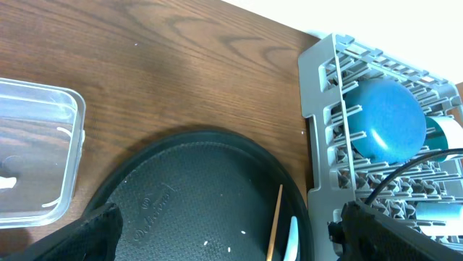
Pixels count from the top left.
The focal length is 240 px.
Question: Would you say the thin wooden chopstick is left or right of the gripper?
Answer: Right.

Question: How far does the hand have to reach forward to get level with the thin wooden chopstick? Measure in mm.
Answer: Approximately 252 mm.

